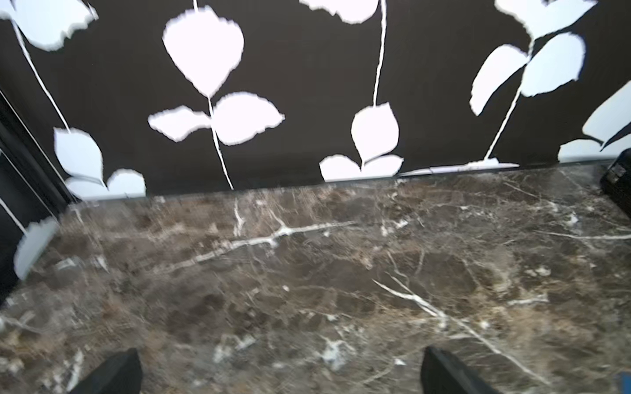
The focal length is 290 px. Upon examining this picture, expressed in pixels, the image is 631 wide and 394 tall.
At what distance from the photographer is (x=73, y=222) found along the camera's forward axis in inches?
16.24

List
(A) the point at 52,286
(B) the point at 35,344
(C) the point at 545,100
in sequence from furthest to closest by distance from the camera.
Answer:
(C) the point at 545,100
(A) the point at 52,286
(B) the point at 35,344

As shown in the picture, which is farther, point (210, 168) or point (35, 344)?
point (210, 168)

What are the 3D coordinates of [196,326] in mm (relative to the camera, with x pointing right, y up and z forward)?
(-133, -134, 312)

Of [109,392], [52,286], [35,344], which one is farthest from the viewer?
[52,286]

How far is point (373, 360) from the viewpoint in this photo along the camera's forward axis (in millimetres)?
298

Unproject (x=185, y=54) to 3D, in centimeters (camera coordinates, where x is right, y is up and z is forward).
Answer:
(-17.4, 17.9, 37.4)

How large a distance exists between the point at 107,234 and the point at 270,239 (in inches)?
9.45

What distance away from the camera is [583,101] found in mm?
476

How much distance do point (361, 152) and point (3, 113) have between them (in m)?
0.54

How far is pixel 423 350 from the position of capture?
1.007 feet

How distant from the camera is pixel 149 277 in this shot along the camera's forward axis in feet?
1.15

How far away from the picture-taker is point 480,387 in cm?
8.2

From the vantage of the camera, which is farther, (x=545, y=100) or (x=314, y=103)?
(x=545, y=100)

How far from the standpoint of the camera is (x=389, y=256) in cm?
38.5

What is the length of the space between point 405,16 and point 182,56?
0.29 m

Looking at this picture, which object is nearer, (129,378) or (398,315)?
(129,378)

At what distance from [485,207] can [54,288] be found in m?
0.58

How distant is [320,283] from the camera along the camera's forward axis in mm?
355

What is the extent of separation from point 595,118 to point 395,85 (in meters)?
0.32

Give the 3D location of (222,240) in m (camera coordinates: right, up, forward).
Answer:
(-0.130, -0.057, 0.396)

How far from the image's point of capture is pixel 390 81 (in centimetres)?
42.5

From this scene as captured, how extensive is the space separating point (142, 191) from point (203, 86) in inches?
7.83
